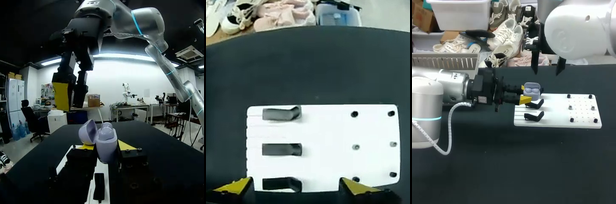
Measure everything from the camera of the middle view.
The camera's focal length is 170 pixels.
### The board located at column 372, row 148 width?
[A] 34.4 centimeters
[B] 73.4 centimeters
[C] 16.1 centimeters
[C] 16.1 centimeters

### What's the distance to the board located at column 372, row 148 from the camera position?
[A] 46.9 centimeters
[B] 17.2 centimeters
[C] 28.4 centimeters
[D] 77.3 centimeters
[C] 28.4 centimeters

